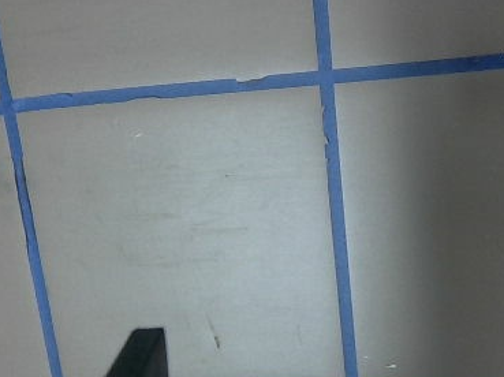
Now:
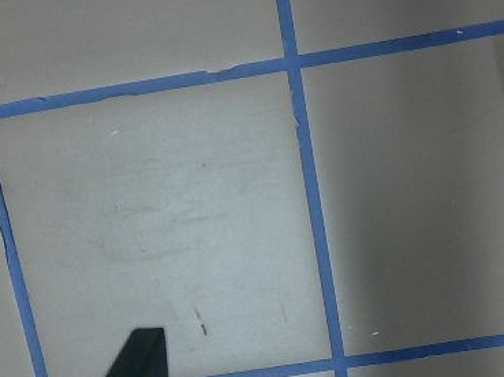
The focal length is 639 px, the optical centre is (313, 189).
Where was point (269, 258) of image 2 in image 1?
[288, 278]
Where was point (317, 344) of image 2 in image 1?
[331, 370]
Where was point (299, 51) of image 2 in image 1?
[334, 65]
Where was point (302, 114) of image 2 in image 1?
[333, 131]
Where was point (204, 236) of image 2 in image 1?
[222, 249]
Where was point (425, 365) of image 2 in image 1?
out of view
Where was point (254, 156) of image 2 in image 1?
[280, 171]
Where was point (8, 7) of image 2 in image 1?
[42, 0]
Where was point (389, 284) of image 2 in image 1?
[411, 317]
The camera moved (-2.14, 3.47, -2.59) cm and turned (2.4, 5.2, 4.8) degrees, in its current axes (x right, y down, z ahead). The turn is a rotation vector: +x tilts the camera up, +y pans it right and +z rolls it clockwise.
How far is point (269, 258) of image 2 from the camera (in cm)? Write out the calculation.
Match in image 1: (288, 278)
Lens distortion: small
With the camera's turn undone = (288, 278) rotated by (-2.4, -5.2, -4.8) degrees = (238, 310)
Disparity in y = 310 - 258 = 52 px
Pixels from centre = 310 - 189 = 121 px
Depth = (focal length · move down - pixels from centre · move ahead) / disparity = (639 · 3.47 - 121 · (-2.59)) / 52 = (2217.33 - (-313.39)) / 52 = 2530.72 / 52 = 48.7 cm
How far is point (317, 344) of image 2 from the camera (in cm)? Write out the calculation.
Match in image 1: (331, 370)
Lens distortion: small
With the camera's turn undone = (331, 370) rotated by (-2.4, -5.2, -4.8) degrees = (289, 400)
Disparity in y = 400 - 344 = 56 px
Pixels from centre = 400 - 189 = 211 px
Depth = (focal length · move down - pixels from centre · move ahead) / disparity = (639 · 3.47 - 211 · (-2.59)) / 56 = (2217.33 - (-546.49)) / 56 = 2763.82 / 56 = 49.4 cm
